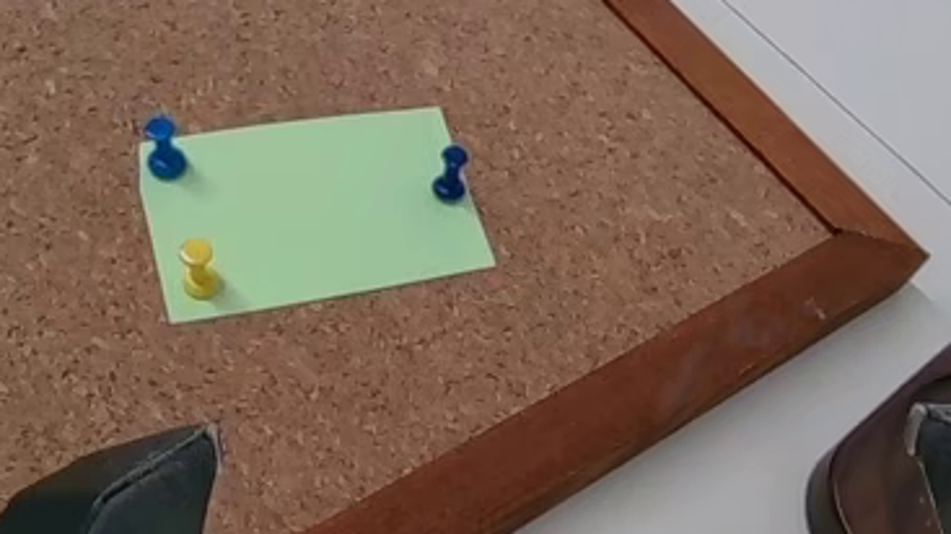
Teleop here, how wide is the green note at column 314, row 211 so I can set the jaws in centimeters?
6.5 cm

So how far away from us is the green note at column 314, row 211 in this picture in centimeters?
23.5 cm

